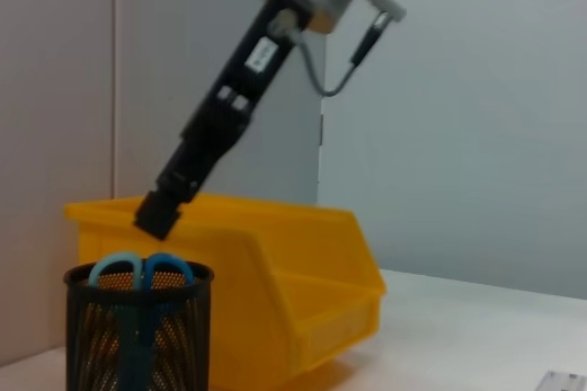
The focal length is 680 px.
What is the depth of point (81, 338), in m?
0.37
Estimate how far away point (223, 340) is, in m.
0.48
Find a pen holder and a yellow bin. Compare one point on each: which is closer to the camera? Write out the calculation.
Pen holder: pixel (138, 343), depth ≈ 36.5 cm
Yellow bin: pixel (298, 291), depth ≈ 58.7 cm
Comparison: 36.5 < 58.7
Answer: pen holder
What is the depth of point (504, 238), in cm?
94.0
